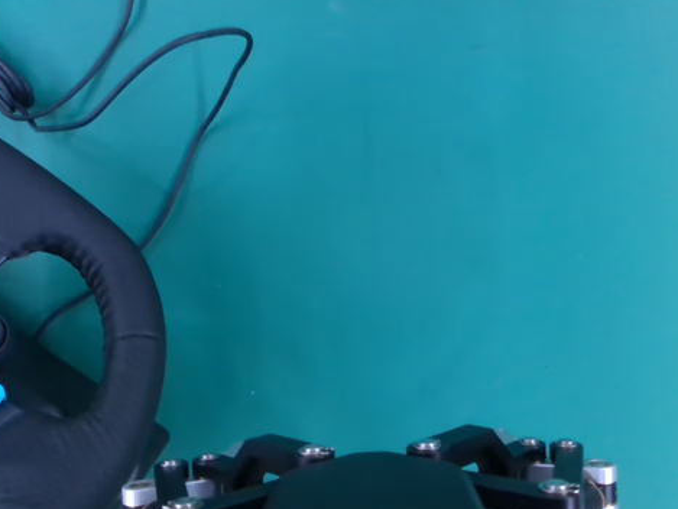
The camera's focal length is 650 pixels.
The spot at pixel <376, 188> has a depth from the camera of forty-five centimetres.
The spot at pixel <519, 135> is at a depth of forty-four centimetres.
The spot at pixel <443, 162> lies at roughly forty-four centimetres from the camera.
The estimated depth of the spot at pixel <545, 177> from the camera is forty-four centimetres.
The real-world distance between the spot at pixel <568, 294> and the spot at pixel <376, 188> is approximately fifteen centimetres.
